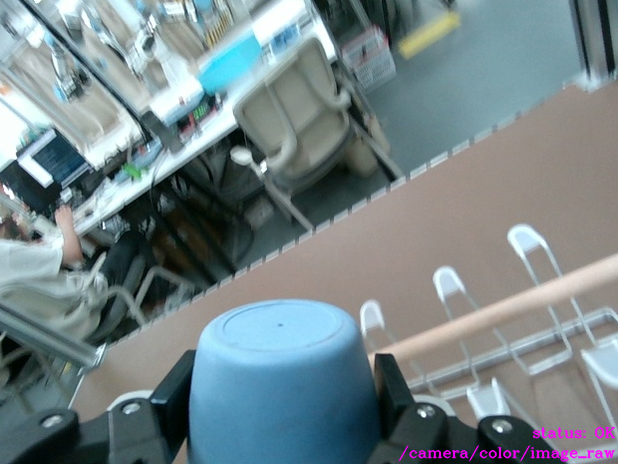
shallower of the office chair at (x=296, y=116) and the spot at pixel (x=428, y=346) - the spot at pixel (x=428, y=346)
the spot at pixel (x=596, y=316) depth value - 13.9in
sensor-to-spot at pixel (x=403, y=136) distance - 87.1in
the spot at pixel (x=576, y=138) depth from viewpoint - 20.2in
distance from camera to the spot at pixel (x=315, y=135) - 62.8in
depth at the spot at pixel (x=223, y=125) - 65.6in
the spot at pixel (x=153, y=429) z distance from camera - 3.8in
